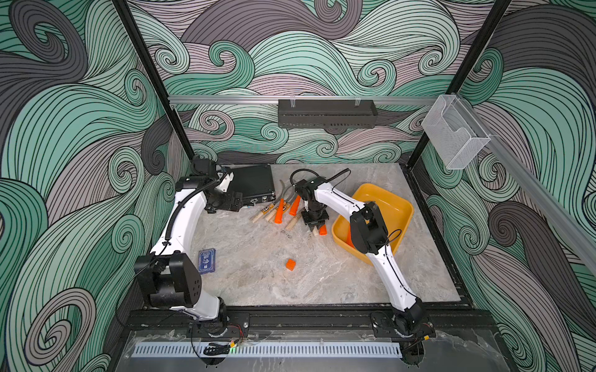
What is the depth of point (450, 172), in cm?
97.2
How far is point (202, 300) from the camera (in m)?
0.555
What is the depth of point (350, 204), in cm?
66.6
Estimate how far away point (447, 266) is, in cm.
90.2
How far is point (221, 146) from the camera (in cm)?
118.3
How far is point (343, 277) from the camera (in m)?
0.856
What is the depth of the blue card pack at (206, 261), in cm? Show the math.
True span ≈ 10.0 cm
Edges: (206, 248), (206, 274)
Span in the image = 274 − 248 = 26 px
Focal length ≈ 230 px
Distance = focal length × true span / span in the image = 230 × 10.0 / 26 = 88.5 cm
